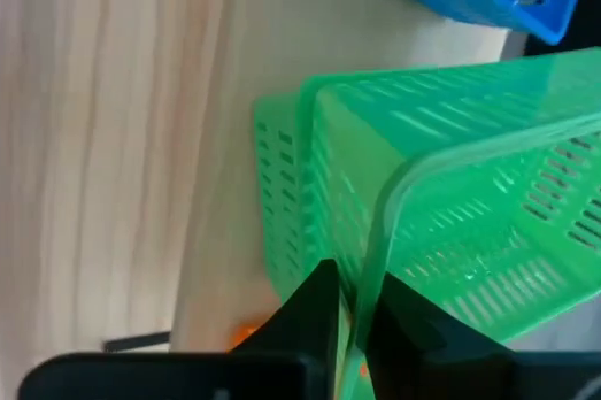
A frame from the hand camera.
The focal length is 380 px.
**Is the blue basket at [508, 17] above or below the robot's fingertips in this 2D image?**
above

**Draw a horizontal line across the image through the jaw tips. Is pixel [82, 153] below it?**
no

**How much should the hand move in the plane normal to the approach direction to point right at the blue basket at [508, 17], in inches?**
3.0 inches right, 3.1 inches up

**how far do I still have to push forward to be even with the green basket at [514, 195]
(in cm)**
10.5 centimeters

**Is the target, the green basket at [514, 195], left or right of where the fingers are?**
right

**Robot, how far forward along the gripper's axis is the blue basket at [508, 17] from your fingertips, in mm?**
91 millimeters

